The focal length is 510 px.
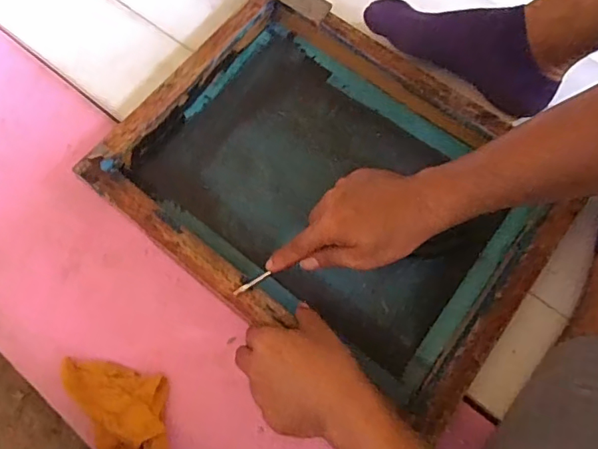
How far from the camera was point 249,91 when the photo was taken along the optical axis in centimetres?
61.6

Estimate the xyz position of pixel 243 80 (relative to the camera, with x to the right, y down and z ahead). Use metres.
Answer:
(-0.069, -0.175, 0.619)

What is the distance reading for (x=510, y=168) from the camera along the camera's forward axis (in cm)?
43.3

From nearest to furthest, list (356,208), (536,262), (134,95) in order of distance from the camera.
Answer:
1. (356,208)
2. (536,262)
3. (134,95)

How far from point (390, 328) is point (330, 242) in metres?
0.154

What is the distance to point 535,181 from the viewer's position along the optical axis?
43.0 cm

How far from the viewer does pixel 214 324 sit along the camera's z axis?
0.542 metres

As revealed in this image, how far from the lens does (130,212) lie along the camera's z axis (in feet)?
1.764

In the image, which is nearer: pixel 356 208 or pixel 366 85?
pixel 356 208

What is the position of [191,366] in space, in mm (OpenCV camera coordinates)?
(-110, 144, 522)

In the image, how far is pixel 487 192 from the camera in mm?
439

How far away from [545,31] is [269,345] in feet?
1.389

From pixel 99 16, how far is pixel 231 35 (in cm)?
18.8

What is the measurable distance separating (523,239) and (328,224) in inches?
9.56

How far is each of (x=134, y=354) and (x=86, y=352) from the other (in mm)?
48

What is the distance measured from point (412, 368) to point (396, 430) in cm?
15.6

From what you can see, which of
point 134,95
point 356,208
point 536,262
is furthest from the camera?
point 134,95

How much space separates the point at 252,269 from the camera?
54.3 cm

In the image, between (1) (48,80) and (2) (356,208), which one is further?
(1) (48,80)

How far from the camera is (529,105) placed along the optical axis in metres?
0.616

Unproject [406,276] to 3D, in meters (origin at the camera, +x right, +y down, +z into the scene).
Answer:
(0.117, 0.057, 0.587)

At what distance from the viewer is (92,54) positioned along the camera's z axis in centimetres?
62.3

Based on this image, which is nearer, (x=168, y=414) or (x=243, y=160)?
(x=168, y=414)
